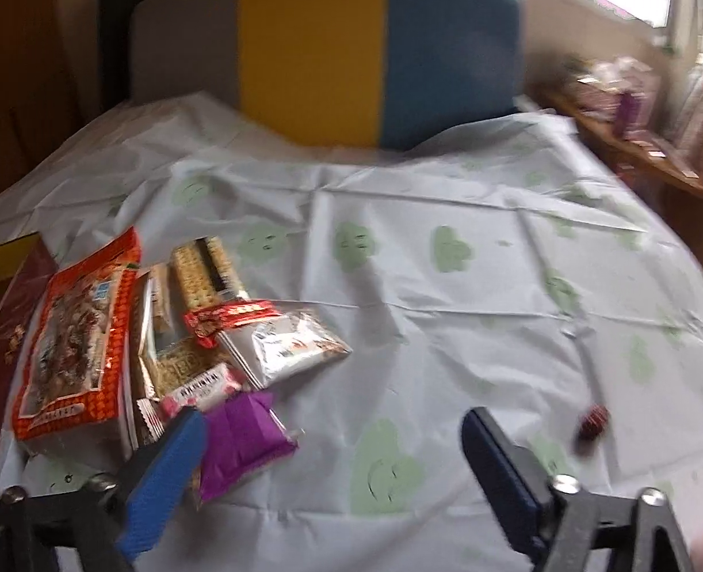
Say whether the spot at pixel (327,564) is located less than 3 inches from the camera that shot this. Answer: no
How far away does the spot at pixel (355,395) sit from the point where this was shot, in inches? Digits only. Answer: 9.0
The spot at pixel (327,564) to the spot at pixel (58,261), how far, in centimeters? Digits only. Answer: 40.1
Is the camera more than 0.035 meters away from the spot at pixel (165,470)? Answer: yes
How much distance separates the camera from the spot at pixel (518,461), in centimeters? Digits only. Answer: 7.3
